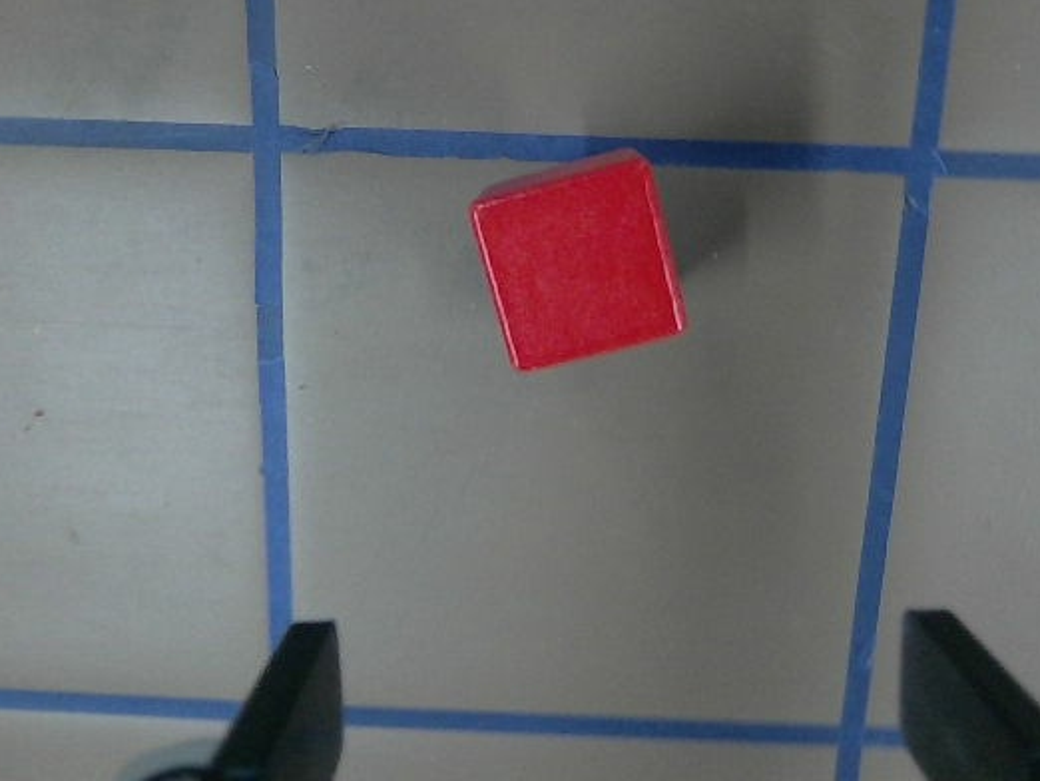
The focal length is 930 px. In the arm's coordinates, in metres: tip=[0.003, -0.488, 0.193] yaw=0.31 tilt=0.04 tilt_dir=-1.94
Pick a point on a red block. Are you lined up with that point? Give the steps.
Red block: pixel (574, 244)
Going straight down, the gripper lands at: (592, 380)
Offset right in the image: about -0.005 m
Offset up in the image: about 0.060 m
Image right, in the arm's axes = (cos(yaw), sin(yaw)) = (cos(0.31), sin(0.31)) = (0.952, 0.305)
Image up, in the arm's axes = (-sin(yaw), cos(yaw)) = (-0.305, 0.952)
Move = offset right * image right + offset up * image up = -0.005 * (0.952, 0.305) + 0.060 * (-0.305, 0.952) = (-0.023, 0.056) m
New position = tip + move = (0.003, -0.488) + (-0.023, 0.056) = (-0.020, -0.432) m
Length of the move = sqrt((-0.023)^2 + 0.056^2) = 0.061 m
Lined up (within 0.02 m)? 0.061 >= 0.02, so no
